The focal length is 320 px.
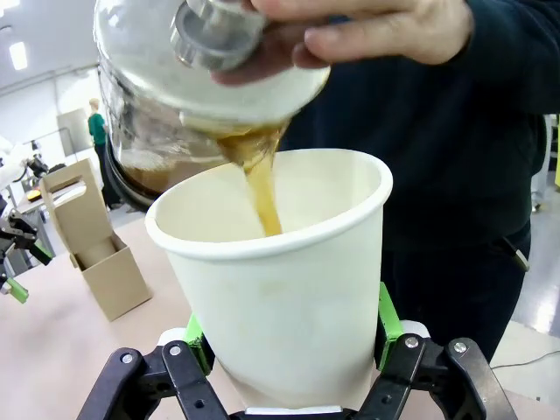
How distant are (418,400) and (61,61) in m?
6.003

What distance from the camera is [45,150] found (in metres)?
4.675

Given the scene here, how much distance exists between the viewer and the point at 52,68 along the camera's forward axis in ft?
13.495

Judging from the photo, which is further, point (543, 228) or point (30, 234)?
point (543, 228)

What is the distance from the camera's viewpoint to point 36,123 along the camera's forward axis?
4.433 meters

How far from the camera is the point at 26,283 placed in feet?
1.874

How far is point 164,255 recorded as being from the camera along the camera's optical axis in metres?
0.587

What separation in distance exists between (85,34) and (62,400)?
15.693 feet

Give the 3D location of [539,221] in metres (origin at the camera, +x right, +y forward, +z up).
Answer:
(2.066, 1.948, -0.036)

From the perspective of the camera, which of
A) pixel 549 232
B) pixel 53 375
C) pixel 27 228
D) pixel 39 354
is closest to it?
pixel 53 375

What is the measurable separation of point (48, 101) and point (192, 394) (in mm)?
6530

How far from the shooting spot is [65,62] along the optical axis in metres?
4.122

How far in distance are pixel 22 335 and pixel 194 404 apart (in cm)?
54.3

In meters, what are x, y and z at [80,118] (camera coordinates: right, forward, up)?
(-3.796, 5.035, 1.878)

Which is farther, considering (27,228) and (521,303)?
(521,303)

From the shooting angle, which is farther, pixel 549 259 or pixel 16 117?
pixel 16 117

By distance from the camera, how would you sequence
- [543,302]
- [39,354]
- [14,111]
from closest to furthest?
1. [39,354]
2. [543,302]
3. [14,111]

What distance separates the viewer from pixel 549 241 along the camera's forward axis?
5.554ft

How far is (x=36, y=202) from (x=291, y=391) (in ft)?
6.671

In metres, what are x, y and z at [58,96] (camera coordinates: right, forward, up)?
(-4.146, 4.613, 2.248)

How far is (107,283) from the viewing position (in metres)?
0.400

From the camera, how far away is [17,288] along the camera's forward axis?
311mm

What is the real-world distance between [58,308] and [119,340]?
0.206m
